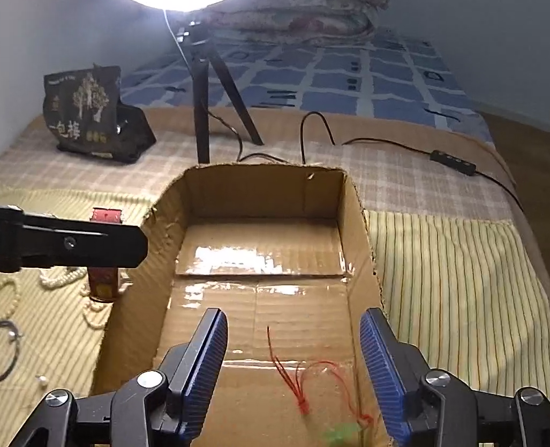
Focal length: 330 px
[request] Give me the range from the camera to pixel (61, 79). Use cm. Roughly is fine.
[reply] 44 cm
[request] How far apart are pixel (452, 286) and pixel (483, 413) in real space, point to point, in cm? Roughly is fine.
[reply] 24 cm
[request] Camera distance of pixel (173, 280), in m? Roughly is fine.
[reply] 0.29 m
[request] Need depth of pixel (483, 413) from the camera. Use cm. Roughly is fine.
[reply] 6 cm
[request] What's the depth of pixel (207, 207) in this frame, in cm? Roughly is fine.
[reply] 34 cm
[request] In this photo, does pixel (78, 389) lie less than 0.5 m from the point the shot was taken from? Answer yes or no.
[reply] yes
